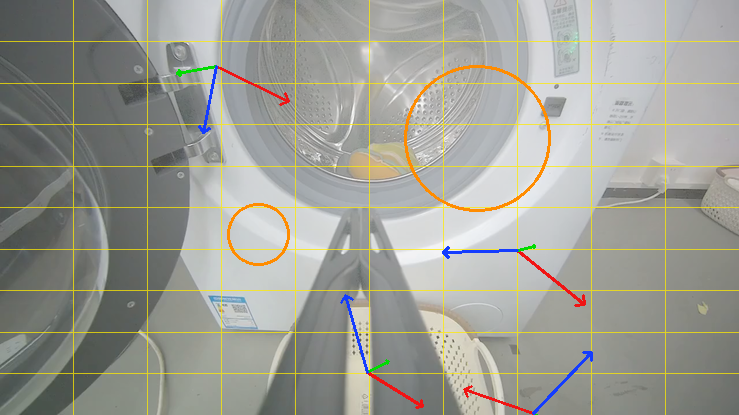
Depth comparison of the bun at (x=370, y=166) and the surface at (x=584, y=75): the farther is the bun at (x=370, y=166).
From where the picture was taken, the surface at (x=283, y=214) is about 426 millimetres away.
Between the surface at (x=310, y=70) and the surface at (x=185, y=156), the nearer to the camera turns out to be the surface at (x=185, y=156).
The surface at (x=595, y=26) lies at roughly 261 millimetres from the camera.
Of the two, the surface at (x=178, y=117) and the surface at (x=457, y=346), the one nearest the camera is the surface at (x=178, y=117).
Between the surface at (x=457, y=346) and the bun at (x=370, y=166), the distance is 364 millimetres.
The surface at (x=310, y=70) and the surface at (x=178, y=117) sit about 375 millimetres from each other.
